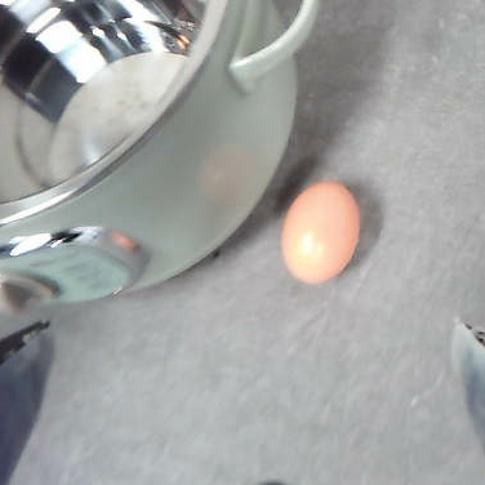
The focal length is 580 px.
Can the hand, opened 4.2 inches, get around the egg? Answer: Yes
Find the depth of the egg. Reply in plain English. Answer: Close to 12.4 inches.
